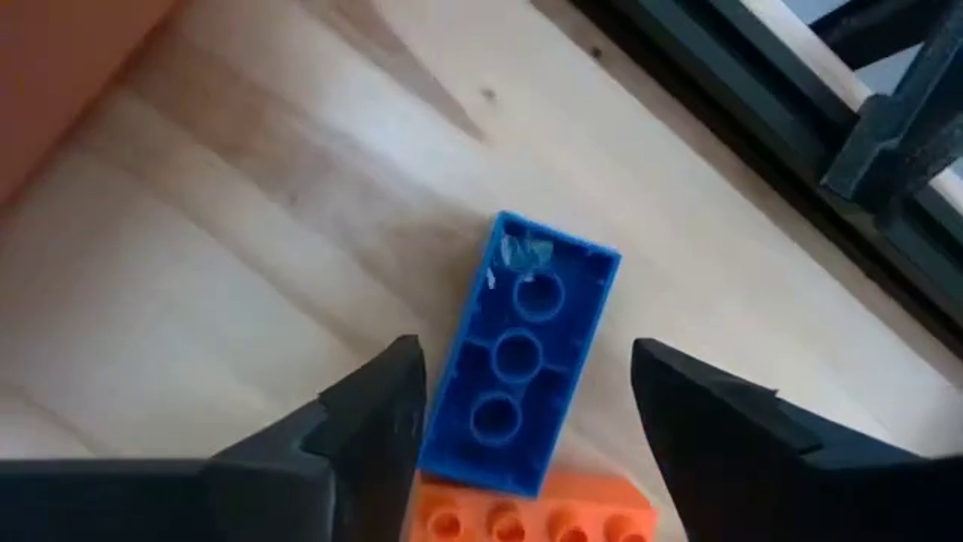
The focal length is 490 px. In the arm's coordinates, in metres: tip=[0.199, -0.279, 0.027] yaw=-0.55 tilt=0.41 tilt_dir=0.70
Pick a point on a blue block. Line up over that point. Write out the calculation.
Blue block: pixel (518, 354)
Where the gripper would land: (521, 348)
Gap right in the image ≈ 0.000 m
Gap up in the image ≈ -0.001 m
Image right, in the arm's axes = (cos(yaw), sin(yaw)) = (cos(-0.55), sin(-0.55)) = (0.853, -0.523)
Image up, in the arm's axes = (-sin(yaw), cos(yaw)) = (0.523, 0.853)
Move = gap right × image right + gap up × image up = 0.000 × (0.853, -0.523) + (-0.001) × (0.523, 0.853) = (-0.001, -0.001) m
Goal = tip + move = (0.199, -0.279) + (-0.001, -0.001) = (0.198, -0.280) m
Distance to move = √((-0.001)² + (-0.001)²) = 0.001 m
Lined up already (within 0.02 m)? 0.001 < 0.02, so yes
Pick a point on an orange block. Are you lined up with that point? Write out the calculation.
Orange block: pixel (525, 509)
Where the gripper would land: (521, 348)
Gap right in the image ≈ 0.003 m
Gap up in the image ≈ -0.043 m
Image right, in the arm's axes = (cos(yaw), sin(yaw)) = (cos(-0.55), sin(-0.55)) = (0.853, -0.523)
Image up, in the arm's axes = (-sin(yaw), cos(yaw)) = (0.523, 0.853)
Move = gap right × image right + gap up × image up = 0.003 × (0.853, -0.523) + (-0.043) × (0.523, 0.853) = (-0.020, -0.038) m
Goal = tip + move = (0.199, -0.279) + (-0.020, -0.038) = (0.179, -0.317) m
Distance to move = √((-0.020)² + (-0.038)²) = 0.043 m
Lined up (within 0.02 m)? 0.043 ≥ 0.02, so no
